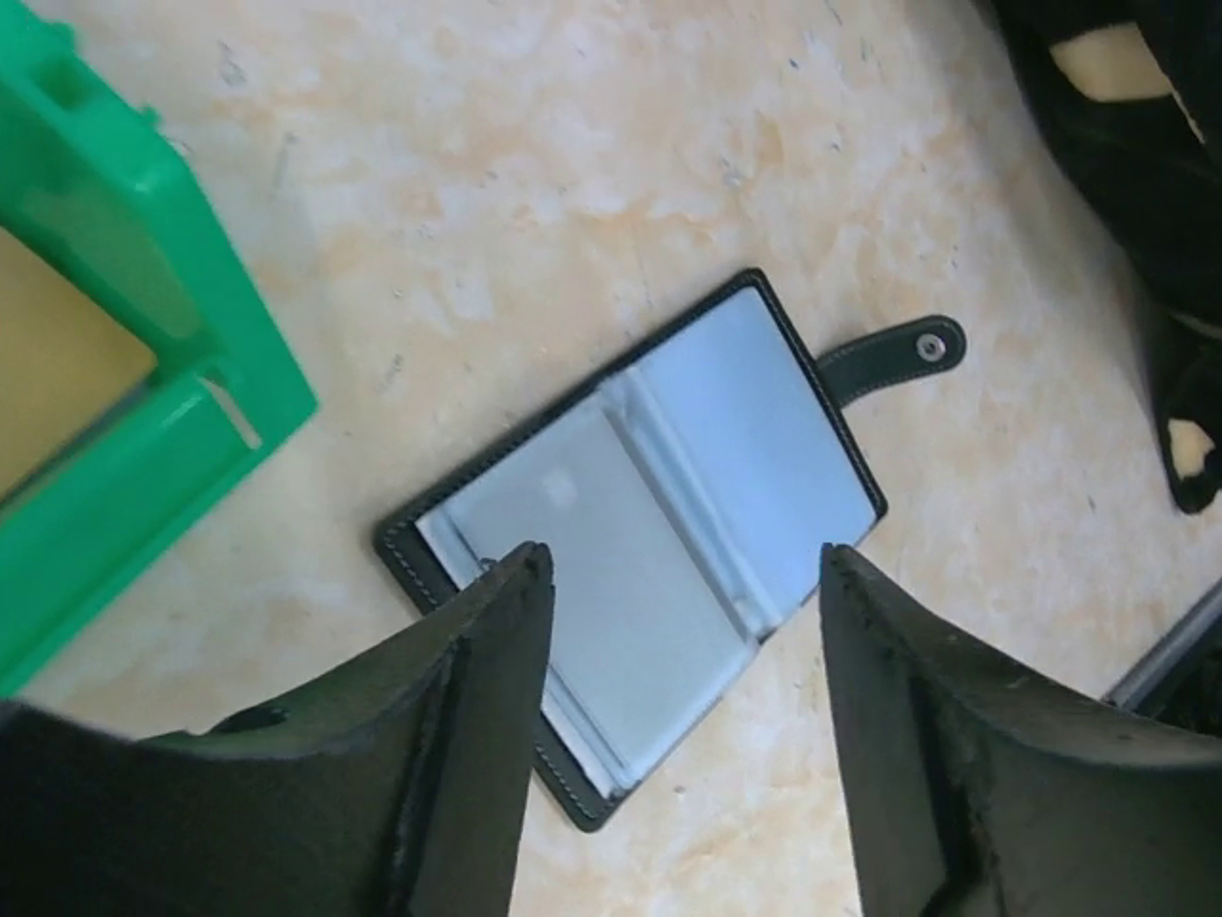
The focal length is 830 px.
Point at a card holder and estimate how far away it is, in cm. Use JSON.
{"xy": [684, 478], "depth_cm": 25.1}
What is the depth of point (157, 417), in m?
0.144
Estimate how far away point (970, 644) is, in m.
0.099
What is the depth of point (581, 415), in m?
0.232
